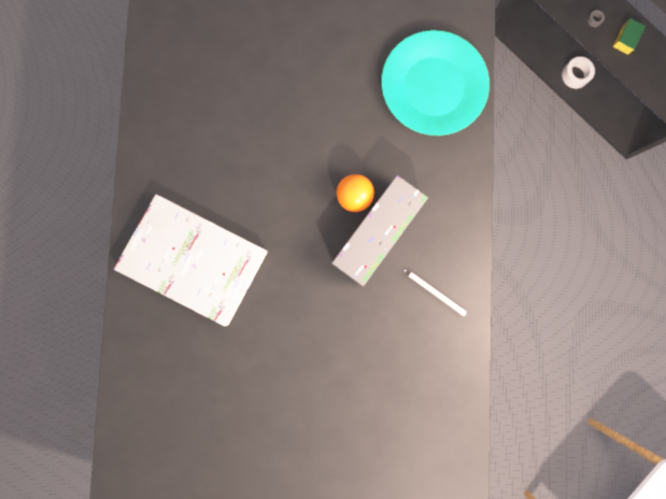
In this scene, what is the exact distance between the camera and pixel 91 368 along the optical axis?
72.94 inches

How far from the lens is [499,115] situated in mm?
1851

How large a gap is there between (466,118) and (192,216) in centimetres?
57.4

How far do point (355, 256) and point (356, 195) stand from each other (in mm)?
115

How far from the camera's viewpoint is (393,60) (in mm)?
918

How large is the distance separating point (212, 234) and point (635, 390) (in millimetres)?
1773

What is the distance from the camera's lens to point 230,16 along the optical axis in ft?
3.146

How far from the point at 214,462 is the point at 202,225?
45.4 cm

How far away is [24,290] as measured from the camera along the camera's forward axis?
1.887 metres

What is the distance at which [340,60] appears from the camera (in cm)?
94.2

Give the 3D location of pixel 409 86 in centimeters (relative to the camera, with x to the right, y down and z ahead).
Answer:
(15.7, -33.5, 92.7)

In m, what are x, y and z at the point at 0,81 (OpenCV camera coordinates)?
(-1.332, -0.680, 1.955)

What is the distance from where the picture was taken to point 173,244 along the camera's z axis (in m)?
0.902

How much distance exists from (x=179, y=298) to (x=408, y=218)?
45.8 centimetres

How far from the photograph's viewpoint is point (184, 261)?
898mm

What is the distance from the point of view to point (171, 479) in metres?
0.896

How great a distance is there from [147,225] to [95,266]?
1.139 meters

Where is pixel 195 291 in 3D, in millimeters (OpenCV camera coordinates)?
(-259, 80, 893)
